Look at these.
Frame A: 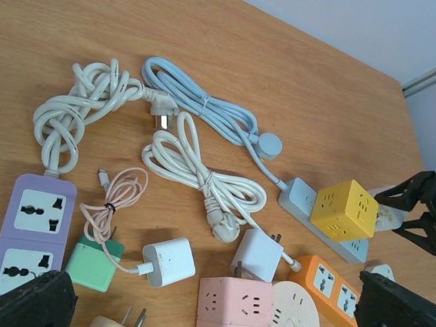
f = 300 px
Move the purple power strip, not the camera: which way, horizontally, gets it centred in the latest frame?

right

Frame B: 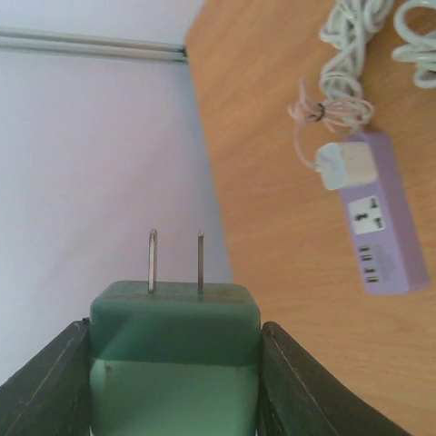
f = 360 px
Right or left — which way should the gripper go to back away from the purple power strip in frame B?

left

